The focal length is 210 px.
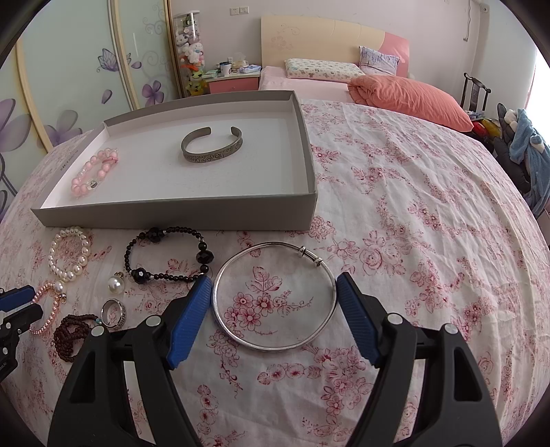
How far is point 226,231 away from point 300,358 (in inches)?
3.72

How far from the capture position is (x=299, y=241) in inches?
5.51

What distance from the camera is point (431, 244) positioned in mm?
134

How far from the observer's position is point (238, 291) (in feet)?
0.390

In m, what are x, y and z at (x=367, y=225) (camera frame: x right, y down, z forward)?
(0.069, 0.001, 0.147)

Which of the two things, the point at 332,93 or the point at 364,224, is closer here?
the point at 364,224

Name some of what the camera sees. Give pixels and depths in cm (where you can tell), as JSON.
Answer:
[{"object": "sliding wardrobe door", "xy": [69, 79]}, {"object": "pink nightstand", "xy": [234, 83], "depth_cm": 150.3}, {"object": "lilac cushion", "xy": [378, 62], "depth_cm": 135.2}, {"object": "pink sheet", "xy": [275, 81], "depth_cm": 129.9}, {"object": "dark wooden chair", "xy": [476, 91]}, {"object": "orange pillow", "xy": [409, 100], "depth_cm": 75.9}]

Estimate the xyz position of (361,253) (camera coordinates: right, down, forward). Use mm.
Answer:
(58, 20, 133)

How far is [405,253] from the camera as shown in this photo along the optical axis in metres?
0.131

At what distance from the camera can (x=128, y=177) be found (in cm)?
18.8

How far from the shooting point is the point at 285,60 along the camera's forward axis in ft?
5.017

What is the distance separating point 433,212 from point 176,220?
21.3cm

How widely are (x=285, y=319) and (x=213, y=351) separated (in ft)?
0.143

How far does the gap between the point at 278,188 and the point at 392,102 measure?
0.996 metres

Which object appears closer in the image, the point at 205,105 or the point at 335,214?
the point at 335,214

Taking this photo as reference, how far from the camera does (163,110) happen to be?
0.253m

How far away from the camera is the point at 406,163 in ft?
0.652
